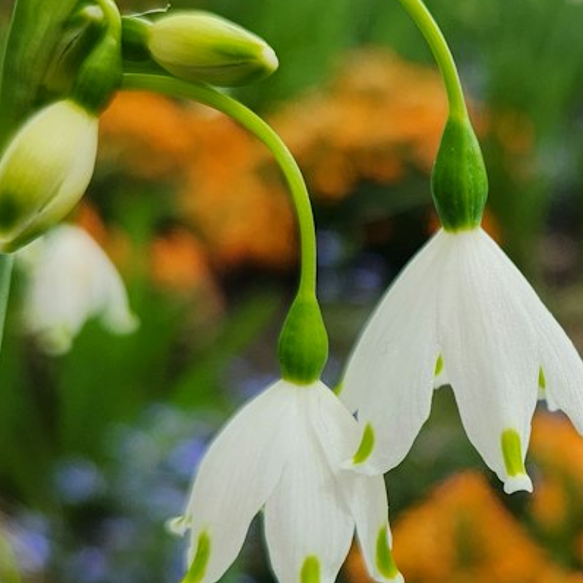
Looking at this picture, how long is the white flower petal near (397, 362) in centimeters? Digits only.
2.2
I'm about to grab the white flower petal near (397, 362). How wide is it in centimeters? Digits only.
0.8
